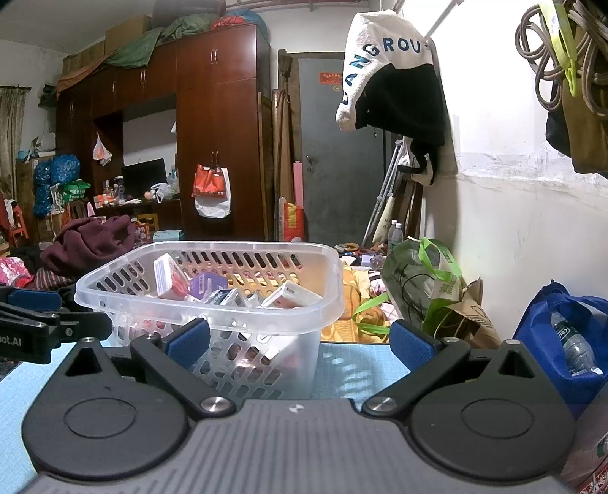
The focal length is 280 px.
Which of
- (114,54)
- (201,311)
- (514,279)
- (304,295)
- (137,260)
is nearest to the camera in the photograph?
(201,311)

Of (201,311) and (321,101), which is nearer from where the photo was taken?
(201,311)

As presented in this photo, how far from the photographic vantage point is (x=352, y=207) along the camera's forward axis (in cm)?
259.1

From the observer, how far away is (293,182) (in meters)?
2.626

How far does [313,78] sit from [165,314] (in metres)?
2.630

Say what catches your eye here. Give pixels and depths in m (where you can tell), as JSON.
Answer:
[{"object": "purple box", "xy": [207, 285]}, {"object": "dark wardrobe", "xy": [217, 133], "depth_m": 2.172}, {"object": "clear slotted plastic basket", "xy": [213, 304]}, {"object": "green bag", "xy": [426, 281], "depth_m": 0.896}, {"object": "blue bag", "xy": [562, 334]}, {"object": "light blue mat", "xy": [342, 365], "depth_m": 0.322}]

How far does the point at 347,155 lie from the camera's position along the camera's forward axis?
245.5 cm

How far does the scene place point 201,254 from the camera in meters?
0.386

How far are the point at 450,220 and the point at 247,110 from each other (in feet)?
5.932

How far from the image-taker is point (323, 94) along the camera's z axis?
7.486ft

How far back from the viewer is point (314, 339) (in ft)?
0.763

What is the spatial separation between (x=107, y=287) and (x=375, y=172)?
8.242 ft

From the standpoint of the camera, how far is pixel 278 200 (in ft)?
8.334

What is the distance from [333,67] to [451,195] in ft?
6.198

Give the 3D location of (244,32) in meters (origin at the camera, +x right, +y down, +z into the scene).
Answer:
(-0.500, -1.906, 1.857)

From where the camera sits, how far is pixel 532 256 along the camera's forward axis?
1.728 ft

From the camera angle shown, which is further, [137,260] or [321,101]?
[321,101]

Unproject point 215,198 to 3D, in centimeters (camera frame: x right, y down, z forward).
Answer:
(-73.4, -46.5, 228.0)
